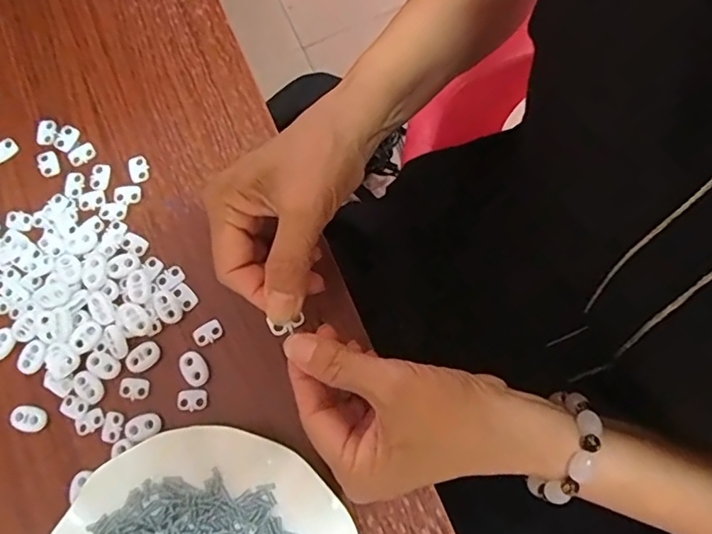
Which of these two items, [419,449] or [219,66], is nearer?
[419,449]

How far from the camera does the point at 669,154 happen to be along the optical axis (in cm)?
37.2

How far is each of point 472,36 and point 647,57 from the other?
120 mm

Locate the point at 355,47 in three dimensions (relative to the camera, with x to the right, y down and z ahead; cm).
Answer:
(-0.2, -38.7, 98.9)

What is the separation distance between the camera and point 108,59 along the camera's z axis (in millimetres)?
409

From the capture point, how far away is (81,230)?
0.377m

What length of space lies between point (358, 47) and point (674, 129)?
719 mm

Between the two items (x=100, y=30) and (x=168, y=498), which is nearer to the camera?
(x=168, y=498)

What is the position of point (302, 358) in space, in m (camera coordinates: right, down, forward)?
(-0.027, 0.046, 0.279)

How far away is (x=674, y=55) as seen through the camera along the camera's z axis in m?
0.367

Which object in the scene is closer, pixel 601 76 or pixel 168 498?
pixel 168 498

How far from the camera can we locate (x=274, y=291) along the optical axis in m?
0.284

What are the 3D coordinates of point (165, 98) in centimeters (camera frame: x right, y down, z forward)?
(-13.9, -12.3, 40.3)

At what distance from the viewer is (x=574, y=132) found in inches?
15.79

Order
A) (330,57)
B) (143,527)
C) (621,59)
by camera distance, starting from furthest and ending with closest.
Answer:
(330,57)
(621,59)
(143,527)

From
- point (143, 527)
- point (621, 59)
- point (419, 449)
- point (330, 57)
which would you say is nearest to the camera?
point (419, 449)

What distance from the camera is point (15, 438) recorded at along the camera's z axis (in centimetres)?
35.4

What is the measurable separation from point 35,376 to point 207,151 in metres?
0.187

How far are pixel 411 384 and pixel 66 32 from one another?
0.372 meters

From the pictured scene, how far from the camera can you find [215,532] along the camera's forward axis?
1.075 ft

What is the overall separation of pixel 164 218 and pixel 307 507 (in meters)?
0.208

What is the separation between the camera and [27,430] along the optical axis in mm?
350

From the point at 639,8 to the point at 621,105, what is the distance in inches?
2.39
